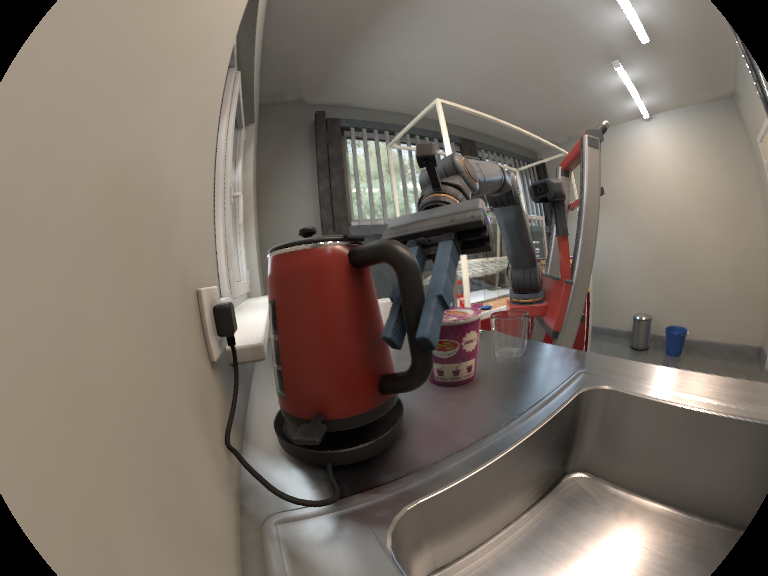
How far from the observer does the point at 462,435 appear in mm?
274

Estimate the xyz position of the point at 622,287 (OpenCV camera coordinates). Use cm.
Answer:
(288.1, -0.6, 224.5)

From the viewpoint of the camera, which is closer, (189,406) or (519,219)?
(189,406)

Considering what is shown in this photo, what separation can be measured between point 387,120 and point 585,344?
292.9 cm

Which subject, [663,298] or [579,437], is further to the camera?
[663,298]

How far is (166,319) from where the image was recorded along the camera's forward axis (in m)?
0.150

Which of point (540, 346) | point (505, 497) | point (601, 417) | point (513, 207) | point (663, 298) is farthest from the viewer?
point (663, 298)

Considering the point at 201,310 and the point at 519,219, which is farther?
the point at 519,219

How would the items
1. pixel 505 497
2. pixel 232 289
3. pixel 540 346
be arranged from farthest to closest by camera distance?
pixel 232 289
pixel 540 346
pixel 505 497

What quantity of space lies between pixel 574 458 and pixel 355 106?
260.8 cm

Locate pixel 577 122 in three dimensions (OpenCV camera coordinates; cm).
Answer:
(223.1, -190.8, 201.1)

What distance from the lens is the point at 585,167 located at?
64.0cm

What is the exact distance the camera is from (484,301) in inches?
67.21

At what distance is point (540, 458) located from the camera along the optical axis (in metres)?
0.255

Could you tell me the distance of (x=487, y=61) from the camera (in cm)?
133.3

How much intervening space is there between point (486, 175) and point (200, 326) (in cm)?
50.4

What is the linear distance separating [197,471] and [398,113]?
8.935 feet

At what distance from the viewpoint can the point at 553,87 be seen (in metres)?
1.500

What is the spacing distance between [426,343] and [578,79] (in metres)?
2.673

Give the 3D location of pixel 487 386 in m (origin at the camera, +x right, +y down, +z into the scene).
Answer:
(0.169, 0.161, 0.386)

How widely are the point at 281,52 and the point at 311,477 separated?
2021mm

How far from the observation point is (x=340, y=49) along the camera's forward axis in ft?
3.941

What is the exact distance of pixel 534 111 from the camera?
197.5 cm
